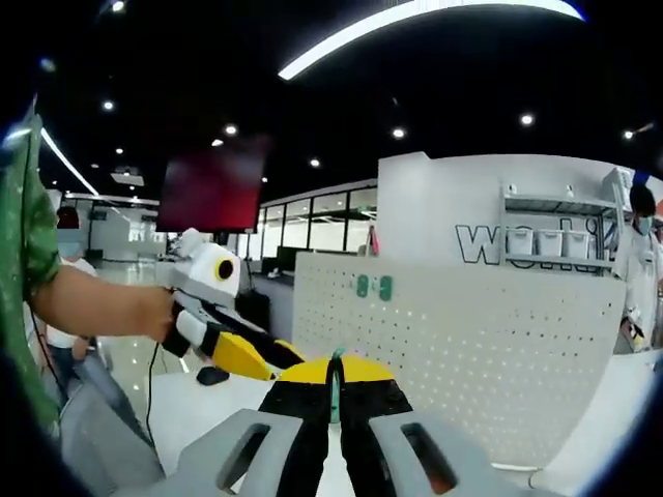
farther item, point (x=350, y=300) vs point (x=507, y=297): point (x=350, y=300)
true distance point (x=350, y=300) to point (x=211, y=175): 678 mm
point (x=318, y=320) depth (from camera): 499 mm
d(point (x=463, y=281), point (x=507, y=297)): 76 mm
depth of point (x=401, y=140): 2769 mm
point (x=211, y=175) distance from viewpoint: 688 mm
